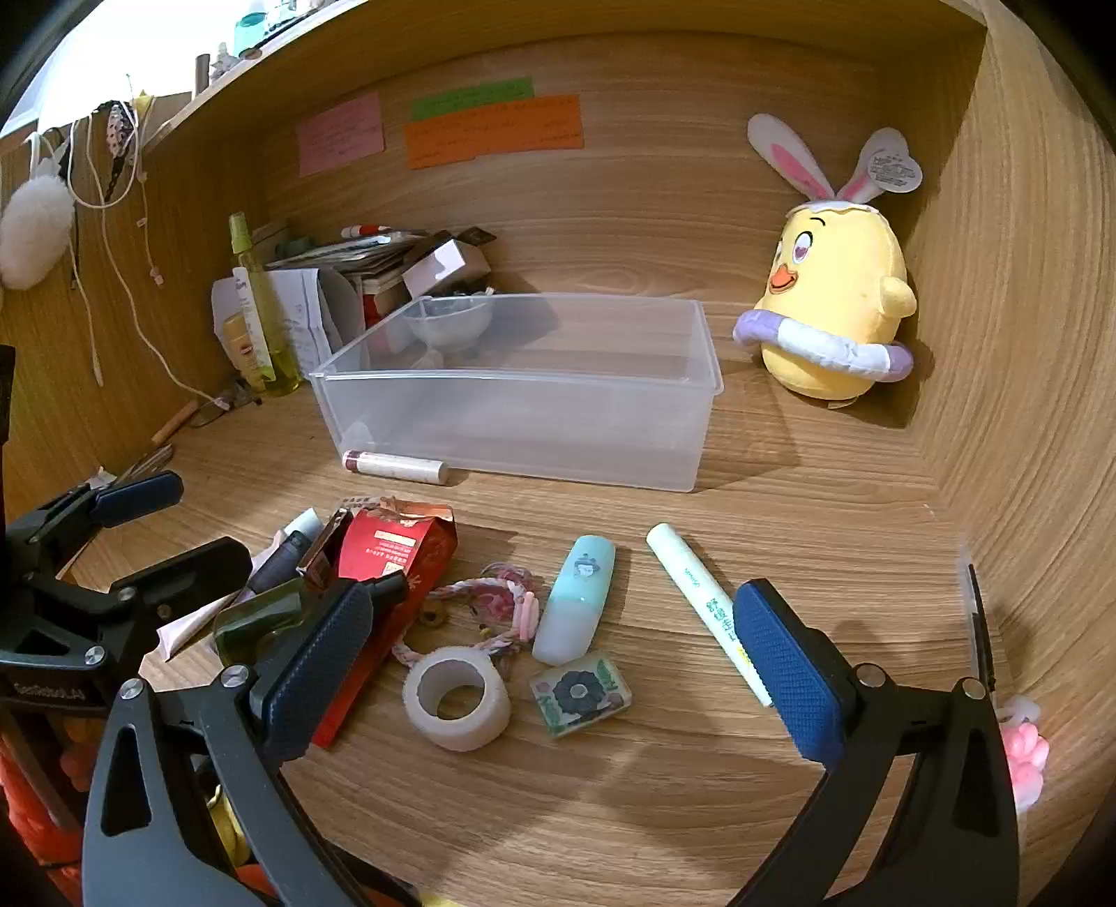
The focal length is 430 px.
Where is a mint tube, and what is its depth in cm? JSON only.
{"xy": [575, 601], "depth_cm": 18.4}
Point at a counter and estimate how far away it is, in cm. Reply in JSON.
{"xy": [628, 803], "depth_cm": 12.0}
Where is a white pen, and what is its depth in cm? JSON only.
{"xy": [704, 601], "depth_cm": 17.7}
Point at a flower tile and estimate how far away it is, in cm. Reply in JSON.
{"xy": [581, 693], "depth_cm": 14.9}
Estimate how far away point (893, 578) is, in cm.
17.8
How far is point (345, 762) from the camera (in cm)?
13.3
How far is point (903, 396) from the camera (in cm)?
29.0
